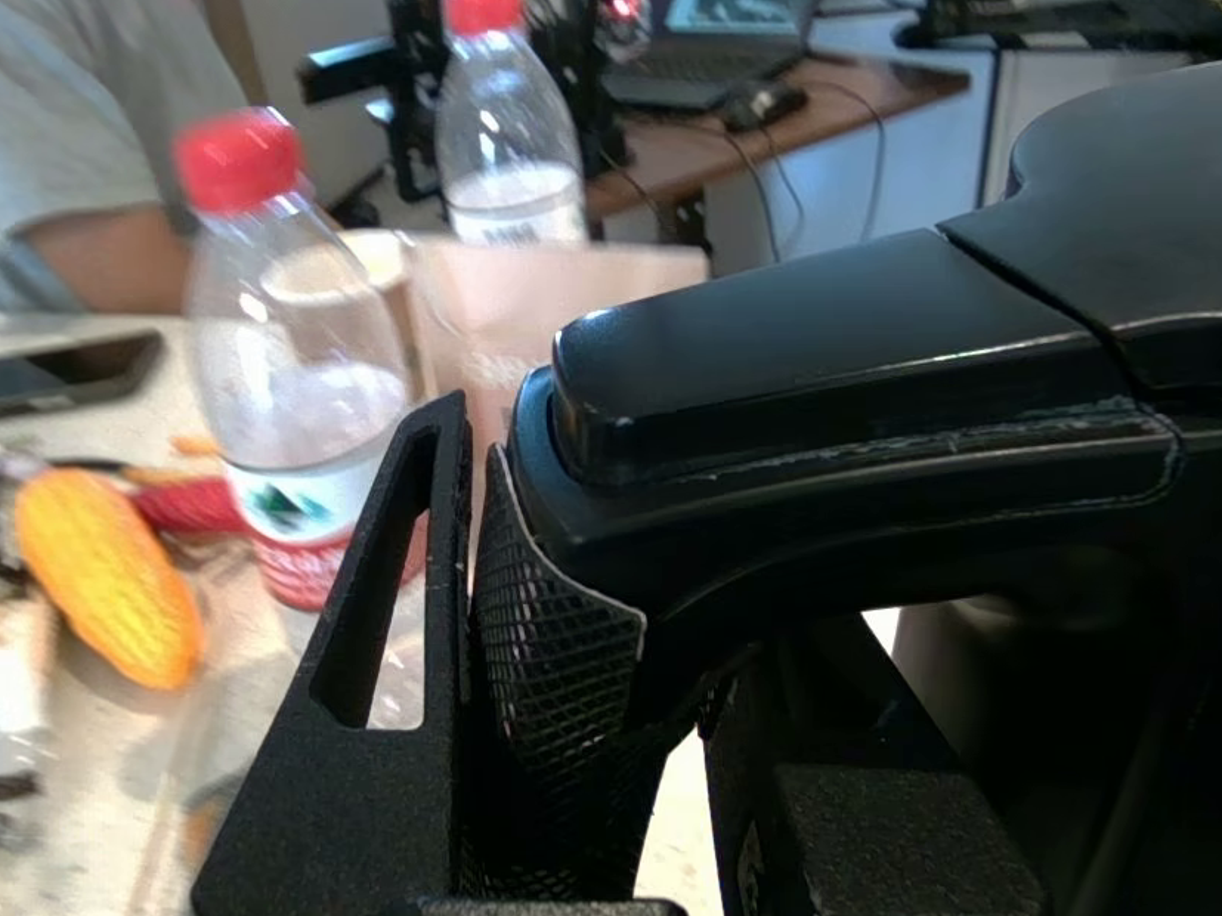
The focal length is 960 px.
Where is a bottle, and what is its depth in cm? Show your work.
Position in the image: (504, 120)
Opposite edges: (438, 117), (566, 106)
Size in pixels = √((566 - 438)² + (117 - 106)²) = 128 px
Real size ≈ 5.7 cm
Depth = focal length × real size / size in pixels = 960 × 5.7 / 128 = 42.8 cm
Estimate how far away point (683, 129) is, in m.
1.070
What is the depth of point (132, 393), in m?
0.609
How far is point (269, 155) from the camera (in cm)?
25.4
